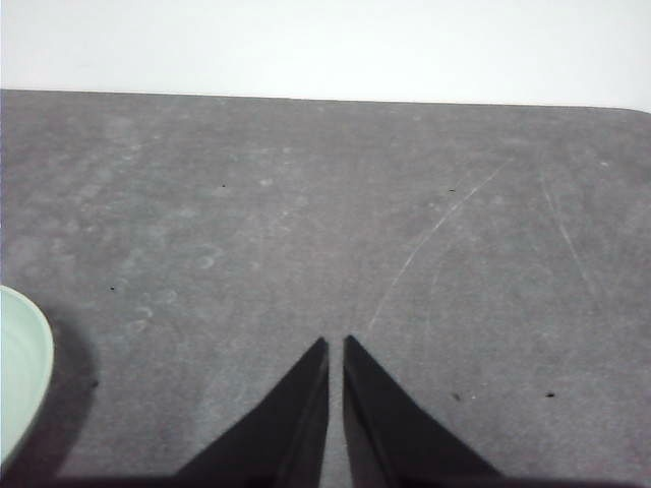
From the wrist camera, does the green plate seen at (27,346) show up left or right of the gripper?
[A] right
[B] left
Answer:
[B] left
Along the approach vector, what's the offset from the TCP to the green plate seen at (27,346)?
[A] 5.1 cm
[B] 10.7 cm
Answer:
[B] 10.7 cm
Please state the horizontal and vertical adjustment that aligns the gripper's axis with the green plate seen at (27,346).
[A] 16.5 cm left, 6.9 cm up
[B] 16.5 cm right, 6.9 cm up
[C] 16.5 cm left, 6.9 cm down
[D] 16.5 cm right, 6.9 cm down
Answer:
[C] 16.5 cm left, 6.9 cm down
